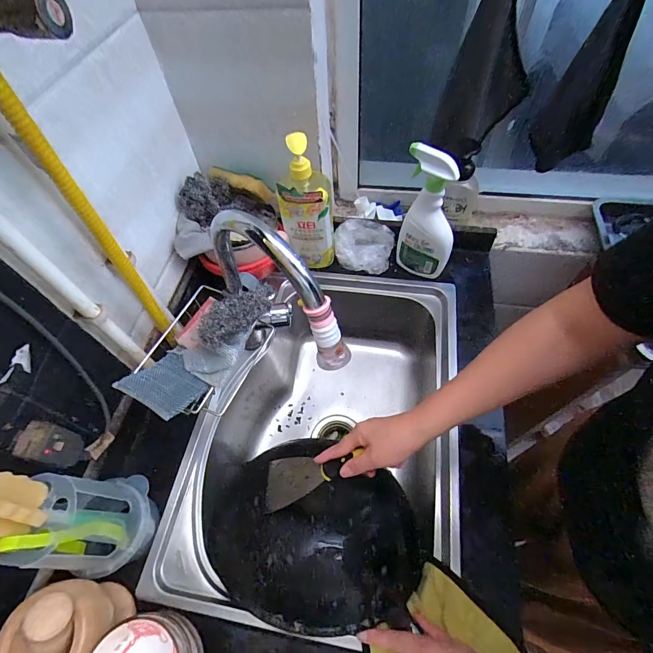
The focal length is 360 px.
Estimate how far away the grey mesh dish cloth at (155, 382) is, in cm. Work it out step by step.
Edge pixels: (132, 398), (181, 355)
True size ≈ 8.4 cm
Size in pixels = √((181 - 132)² + (398 - 355)²) = 65 px
Depth = focal length × true size / size in pixels = 360 × 8.4 / 65 = 46.5 cm
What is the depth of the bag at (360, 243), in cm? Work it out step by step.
Edge pixels: (334, 245), (394, 245)
True size ≈ 12.6 cm
Size in pixels = 394 - 334 = 60 px
Depth = focal length × true size / size in pixels = 360 × 12.6 / 60 = 75.6 cm
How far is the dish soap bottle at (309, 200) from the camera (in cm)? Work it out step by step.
Edge pixels: (301, 131), (309, 267)
True size ≈ 25.0 cm
Size in pixels = √((309 - 301)² + (267 - 131)²) = 136 px
Depth = focal length × true size / size in pixels = 360 × 25.0 / 136 = 66.2 cm
